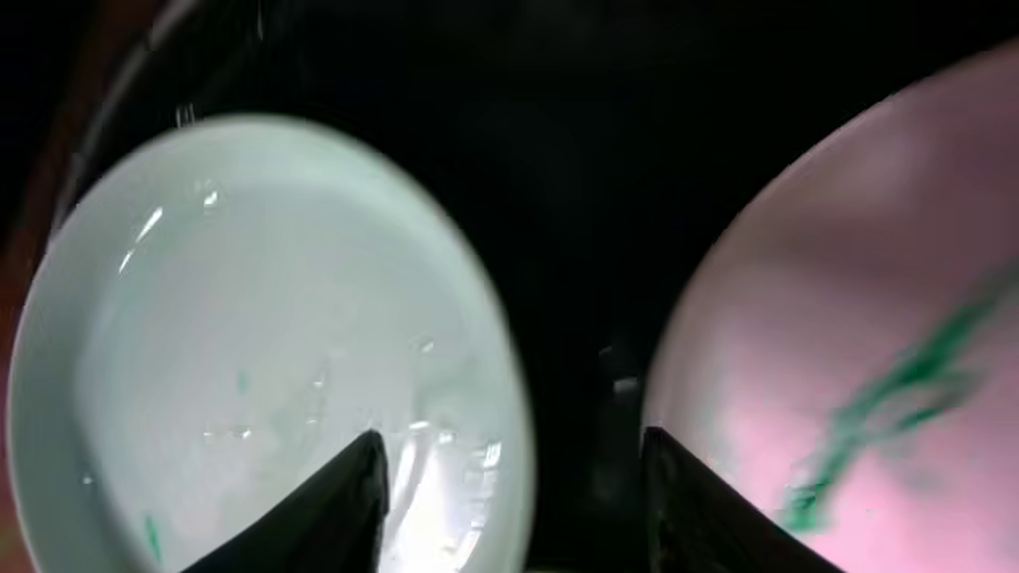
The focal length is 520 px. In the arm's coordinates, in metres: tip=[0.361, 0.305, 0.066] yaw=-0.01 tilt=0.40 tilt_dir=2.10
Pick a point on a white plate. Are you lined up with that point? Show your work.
White plate: pixel (263, 317)
Spot straight below the gripper: (551, 379)
Error right in the image ≈ -0.101 m
Error up in the image ≈ 0.016 m
Image right, in the arm's axes = (cos(yaw), sin(yaw)) = (cos(-0.01), sin(-0.01)) = (1.000, -0.010)
Image up, in the arm's axes = (-sin(yaw), cos(yaw)) = (0.010, 1.000)
Move = error right × image right + error up × image up = -0.101 × (1.000, -0.010) + 0.016 × (0.010, 1.000) = (-0.101, 0.017) m
New position = tip + move = (0.361, 0.305) + (-0.101, 0.017) = (0.260, 0.322) m
Distance to move = √((-0.101)² + 0.017²) = 0.102 m
Lined up (within 0.02 m)? 0.102 ≥ 0.02, so no
